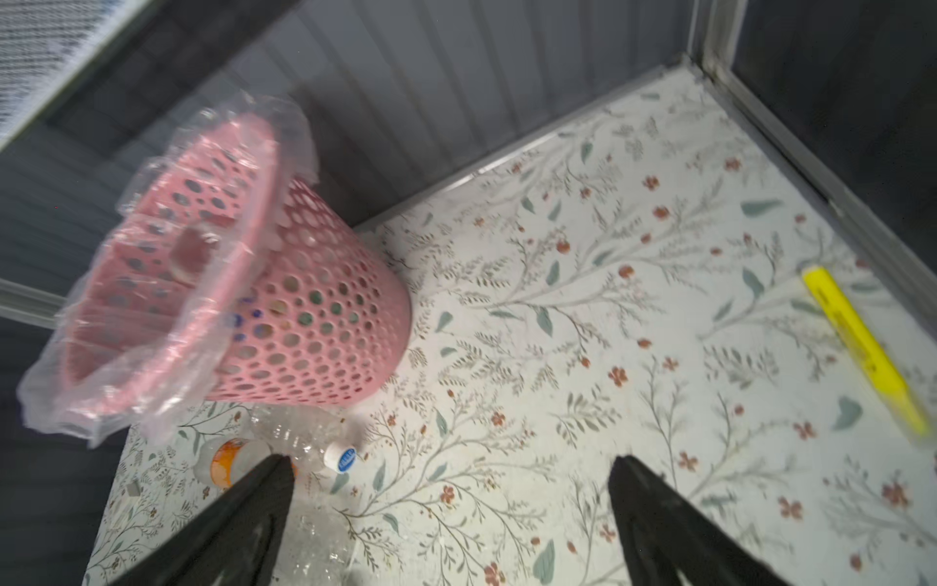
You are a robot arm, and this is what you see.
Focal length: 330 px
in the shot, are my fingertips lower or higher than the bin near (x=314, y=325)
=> lower
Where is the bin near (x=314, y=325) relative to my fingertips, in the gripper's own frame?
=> left: 12.2 cm, down: 7.7 cm, forward: 19.2 cm
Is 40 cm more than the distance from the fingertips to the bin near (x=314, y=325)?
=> yes
